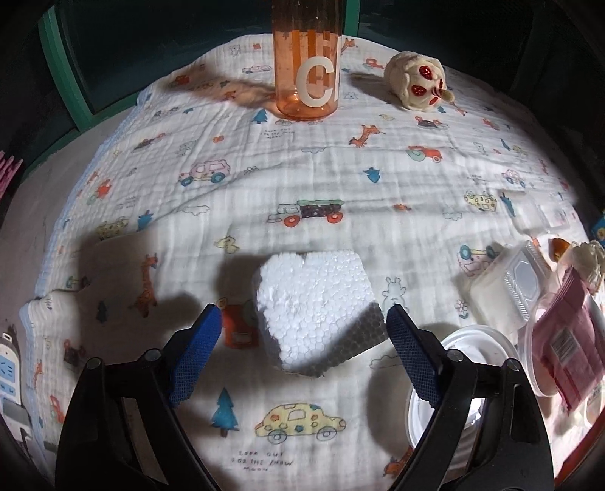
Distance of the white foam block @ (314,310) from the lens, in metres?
~0.113 metres

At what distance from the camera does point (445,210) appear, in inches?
~6.8 inches

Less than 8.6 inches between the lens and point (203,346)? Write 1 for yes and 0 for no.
1

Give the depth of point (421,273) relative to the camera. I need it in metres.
~0.147 metres

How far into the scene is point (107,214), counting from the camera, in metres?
~0.178 metres

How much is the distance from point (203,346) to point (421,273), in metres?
~0.141 metres

